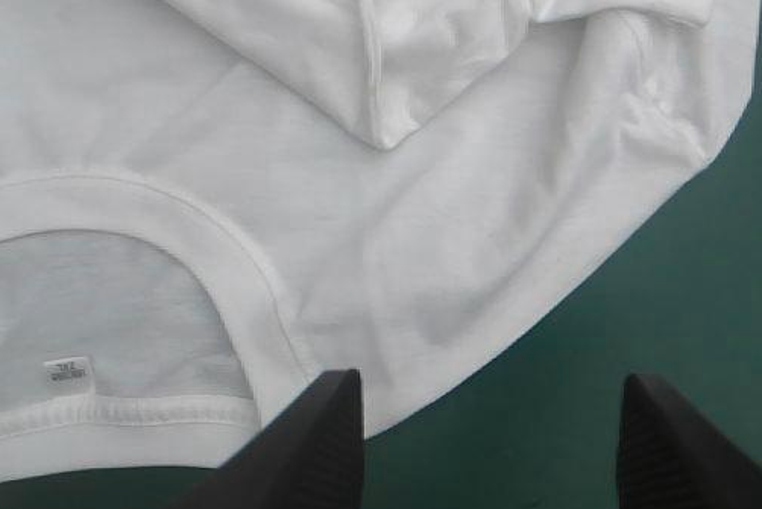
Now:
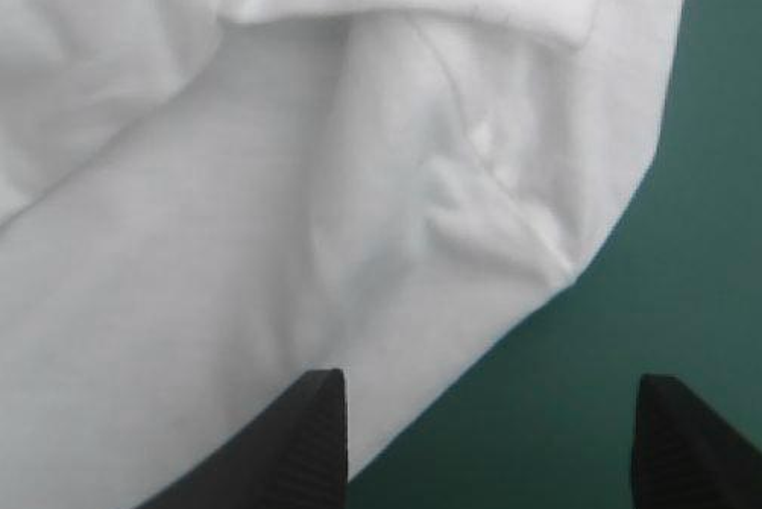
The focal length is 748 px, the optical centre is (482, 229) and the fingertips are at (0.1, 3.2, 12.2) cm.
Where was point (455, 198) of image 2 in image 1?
[637, 118]
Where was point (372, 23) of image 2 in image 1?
[599, 17]
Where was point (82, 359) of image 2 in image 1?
[441, 204]
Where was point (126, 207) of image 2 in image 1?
[465, 128]
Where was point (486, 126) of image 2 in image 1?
[654, 80]
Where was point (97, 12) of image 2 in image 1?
[476, 19]
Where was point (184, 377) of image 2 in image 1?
[493, 214]
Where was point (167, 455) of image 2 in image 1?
[487, 249]
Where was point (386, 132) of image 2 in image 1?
[605, 75]
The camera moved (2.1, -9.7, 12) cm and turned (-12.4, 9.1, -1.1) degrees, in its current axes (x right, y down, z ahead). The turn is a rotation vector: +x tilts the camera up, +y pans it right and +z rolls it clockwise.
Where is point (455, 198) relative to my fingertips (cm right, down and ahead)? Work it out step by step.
Same point in image 1: (637, 118)
Lens distortion: small
Without the rotation = (637, 118) rotated by (12.4, -9.1, 1.1) degrees = (525, -50)
Shift in y = -50 - 198 = -248 px
Pixels from centre = -50 - 229 = -279 px
Depth = (focal length * move down - pixels from centre * move ahead) / shift = (748 * (-9.7) - (-279) * 12) / (-248) = (-7255.6 - (-3348)) / (-248) = -3907.6 / (-248) = 15.8 cm
Right of the camera = (x - centre x) * depth / focal length = (455 - 482) * 15.8 / 748 = -0.6 cm
Down from the camera = (y - centre y) * depth / focal length = (198 - 229) * 15.8 / 748 = -0.7 cm
From the fingertips = (right, down, depth) - fingertips = (-0.6, -0.7, 15.8) - (0.1, 3.2, 12.2) = (-0.7, -3.9, 3.6) cm
Would the fingertips close on that exact spot? no
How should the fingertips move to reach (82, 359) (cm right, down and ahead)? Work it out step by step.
Same point in image 1: (441, 204)
Lens distortion: small
Without the rotation = (441, 204) rotated by (12.4, -9.1, 1.1) degrees = (318, 33)
Shift in y = 33 - 359 = -326 px
Pixels from centre = 33 - 229 = -196 px
Depth = (focal length * move down - pixels from centre * move ahead) / shift = (748 * (-9.7) - (-196) * 12) / (-326) = (-7255.6 - (-2352)) / (-326) = -4903.6 / (-326) = 15.0 cm
Right of the camera = (x - centre x) * depth / focal length = (82 - 482) * 15.0 / 748 = -8.0 cm
Down from the camera = (y - centre y) * depth / focal length = (359 - 229) * 15.0 / 748 = 2.6 cm
From the fingertips = (right, down, depth) - fingertips = (-8.0, 2.6, 15.0) - (0.1, 3.2, 12.2) = (-8.1, -0.6, 2.8) cm
Would the fingertips close on that exact spot? no
